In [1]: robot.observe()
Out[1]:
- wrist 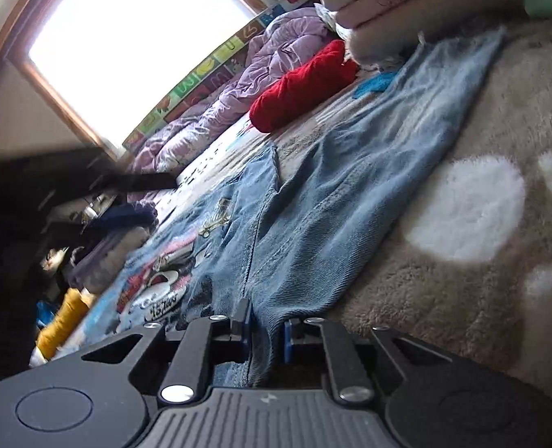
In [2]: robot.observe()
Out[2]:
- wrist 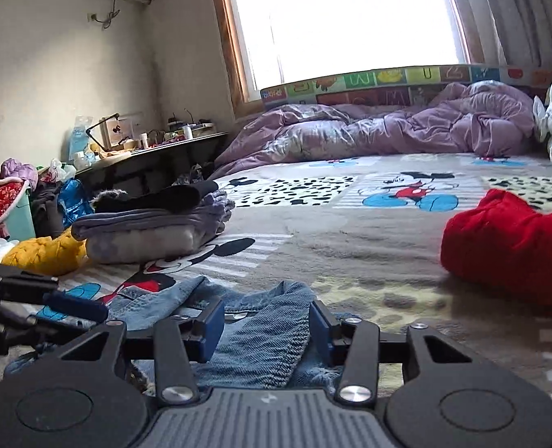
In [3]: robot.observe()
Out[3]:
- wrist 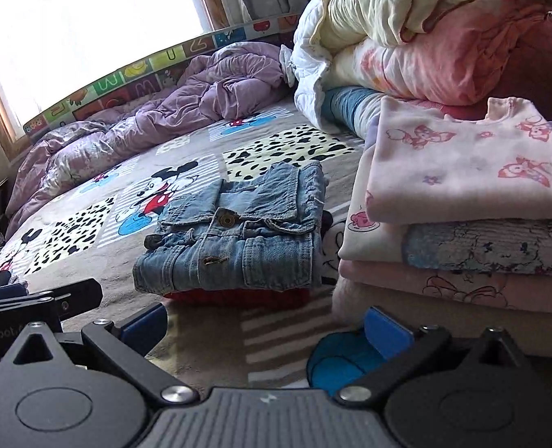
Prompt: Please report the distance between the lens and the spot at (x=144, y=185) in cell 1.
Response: 18.7cm.

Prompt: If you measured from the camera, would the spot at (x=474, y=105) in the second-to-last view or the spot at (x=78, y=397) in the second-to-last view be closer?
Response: The spot at (x=78, y=397) in the second-to-last view.

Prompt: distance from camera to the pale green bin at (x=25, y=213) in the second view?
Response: 101.2cm.

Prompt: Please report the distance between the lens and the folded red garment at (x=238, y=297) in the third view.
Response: 32.7cm.

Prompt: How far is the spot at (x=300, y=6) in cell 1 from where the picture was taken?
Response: 148.8cm.

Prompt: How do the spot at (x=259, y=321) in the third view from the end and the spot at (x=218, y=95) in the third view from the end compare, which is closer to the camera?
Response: The spot at (x=259, y=321) in the third view from the end.

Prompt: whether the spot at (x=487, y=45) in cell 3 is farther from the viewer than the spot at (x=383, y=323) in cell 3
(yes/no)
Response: Yes.

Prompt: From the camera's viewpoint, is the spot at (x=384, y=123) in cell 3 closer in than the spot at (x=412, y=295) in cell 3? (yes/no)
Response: No.

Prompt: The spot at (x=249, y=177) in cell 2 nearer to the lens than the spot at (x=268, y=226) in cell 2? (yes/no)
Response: No.

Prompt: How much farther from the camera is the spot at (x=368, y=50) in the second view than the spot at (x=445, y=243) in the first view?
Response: 135.9cm.

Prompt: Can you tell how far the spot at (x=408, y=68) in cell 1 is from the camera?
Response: 24.9cm.

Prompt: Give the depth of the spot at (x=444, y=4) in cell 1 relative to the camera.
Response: 22.7cm.

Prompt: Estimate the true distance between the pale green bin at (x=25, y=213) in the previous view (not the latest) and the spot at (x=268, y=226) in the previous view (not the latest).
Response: 121.6cm.

